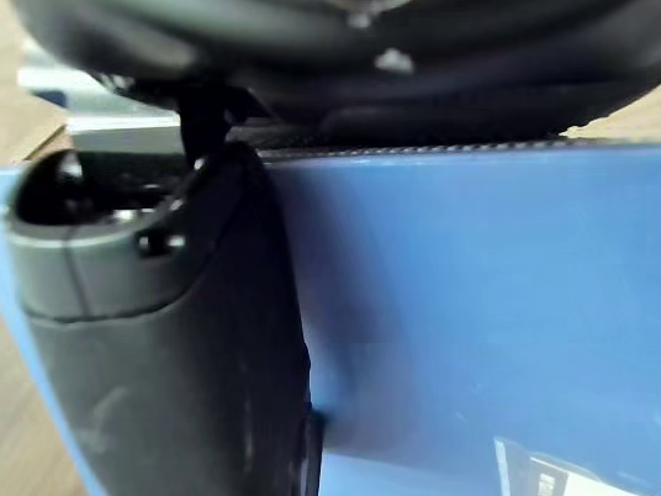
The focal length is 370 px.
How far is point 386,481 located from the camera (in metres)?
0.10

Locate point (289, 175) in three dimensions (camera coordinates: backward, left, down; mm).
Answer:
(-68, 8, -13)

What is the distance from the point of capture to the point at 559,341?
71 mm

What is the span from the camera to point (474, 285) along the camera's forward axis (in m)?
0.07

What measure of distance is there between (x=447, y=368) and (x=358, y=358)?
1.9cm

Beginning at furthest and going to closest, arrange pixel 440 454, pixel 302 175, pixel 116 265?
pixel 440 454, pixel 302 175, pixel 116 265

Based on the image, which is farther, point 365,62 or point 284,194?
point 284,194

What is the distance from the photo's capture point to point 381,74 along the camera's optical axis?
0.159ft

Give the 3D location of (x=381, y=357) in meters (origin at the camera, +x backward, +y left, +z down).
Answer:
(-0.081, -0.011, 0.024)

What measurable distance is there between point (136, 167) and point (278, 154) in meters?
0.02

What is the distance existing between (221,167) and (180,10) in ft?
0.06

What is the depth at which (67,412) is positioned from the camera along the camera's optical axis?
5.5cm

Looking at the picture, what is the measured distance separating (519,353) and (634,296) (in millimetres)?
22

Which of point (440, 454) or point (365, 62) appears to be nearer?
point (365, 62)

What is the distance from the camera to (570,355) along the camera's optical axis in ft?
0.23

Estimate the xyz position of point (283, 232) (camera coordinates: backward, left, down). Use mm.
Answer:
(-70, 9, -3)

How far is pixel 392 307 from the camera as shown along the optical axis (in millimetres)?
76

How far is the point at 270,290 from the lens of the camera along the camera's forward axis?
0.209ft

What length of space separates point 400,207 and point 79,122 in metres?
0.05

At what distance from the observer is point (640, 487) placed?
81 millimetres

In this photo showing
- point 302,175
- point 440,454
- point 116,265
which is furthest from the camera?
point 440,454

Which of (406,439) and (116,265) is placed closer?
(116,265)
